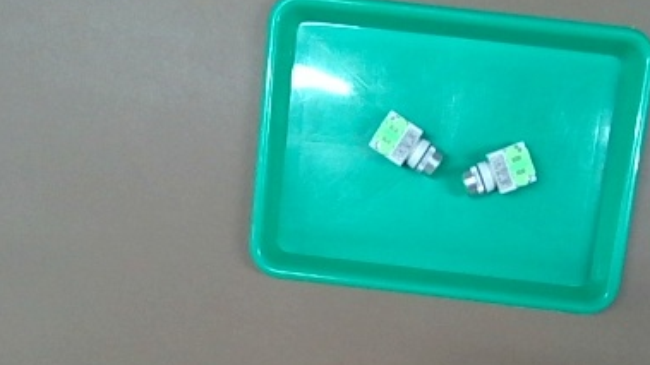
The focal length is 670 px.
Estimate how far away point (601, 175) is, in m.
0.609
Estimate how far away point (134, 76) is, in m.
0.609
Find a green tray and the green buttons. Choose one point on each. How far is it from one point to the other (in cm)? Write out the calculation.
Green tray: pixel (330, 184), depth: about 62.0 cm
Green buttons: pixel (403, 143), depth: about 58.5 cm
Offset in the image plane: about 7.5 cm
Depth offset = 62.0 - 58.5 = 3.5 cm
Total distance = sqrt(offset in the image plane^2 + depth offset^2) = sqrt(7.5^2 + 3.5^2) = 8.3 cm
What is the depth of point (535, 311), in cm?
63.2
